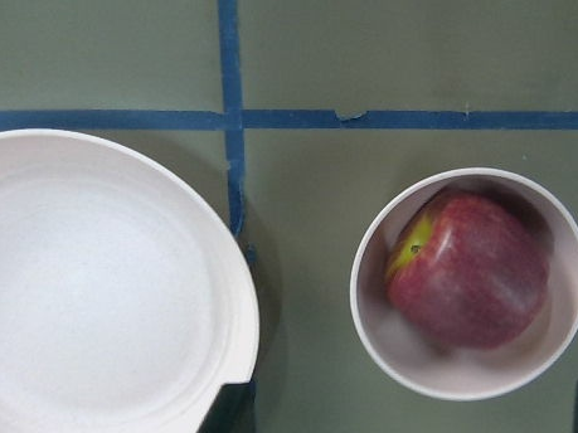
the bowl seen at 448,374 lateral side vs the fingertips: right
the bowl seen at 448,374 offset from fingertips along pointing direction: 15 cm
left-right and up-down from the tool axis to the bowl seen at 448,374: right: 3 cm / down: 5 cm
